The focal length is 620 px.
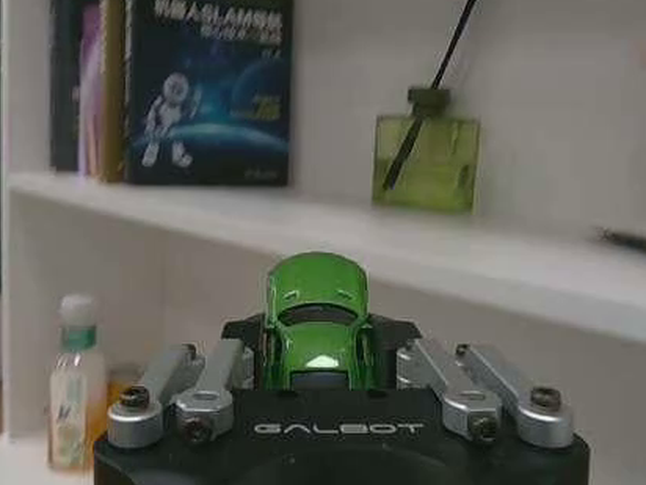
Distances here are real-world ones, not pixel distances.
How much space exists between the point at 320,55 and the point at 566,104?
0.920ft

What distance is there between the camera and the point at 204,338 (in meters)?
0.88

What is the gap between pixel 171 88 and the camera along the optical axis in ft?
2.11

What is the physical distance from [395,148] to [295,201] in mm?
111

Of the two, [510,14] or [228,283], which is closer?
[510,14]

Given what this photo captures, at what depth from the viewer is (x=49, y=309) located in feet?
2.59

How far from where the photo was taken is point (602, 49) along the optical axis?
508mm

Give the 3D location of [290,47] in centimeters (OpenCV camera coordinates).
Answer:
(-3.8, -22.8, 70.2)

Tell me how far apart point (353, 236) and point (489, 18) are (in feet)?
0.92

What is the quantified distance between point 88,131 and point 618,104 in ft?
1.86

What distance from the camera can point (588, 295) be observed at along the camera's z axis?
0.31 m

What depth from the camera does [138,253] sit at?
88.4 cm

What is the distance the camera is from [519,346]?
0.58m

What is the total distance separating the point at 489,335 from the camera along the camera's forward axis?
0.60m

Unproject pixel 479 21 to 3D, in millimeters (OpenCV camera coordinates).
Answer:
(147, -209, 572)

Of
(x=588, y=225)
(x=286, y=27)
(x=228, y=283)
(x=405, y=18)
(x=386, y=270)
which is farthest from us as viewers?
(x=228, y=283)

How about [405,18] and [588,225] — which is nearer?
[588,225]
